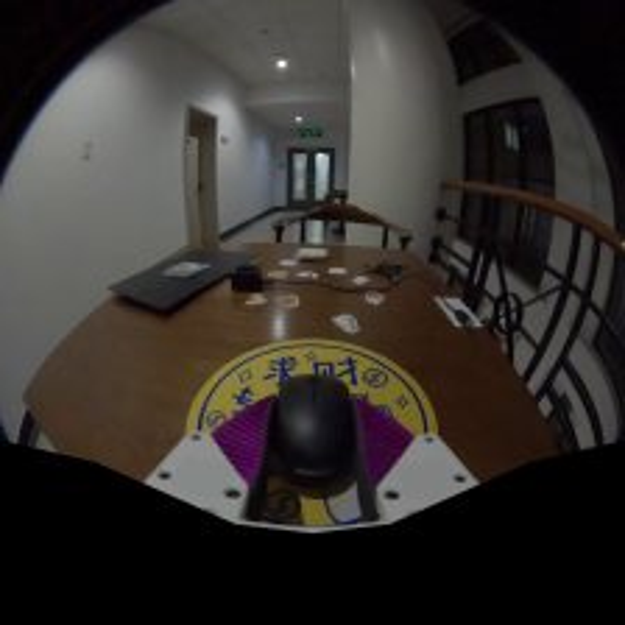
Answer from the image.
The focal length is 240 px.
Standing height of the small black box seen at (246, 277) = 3.0 centimetres
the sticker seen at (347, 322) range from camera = 32.2 centimetres
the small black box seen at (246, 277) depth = 39.3 centimetres
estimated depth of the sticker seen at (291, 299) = 37.4 centimetres
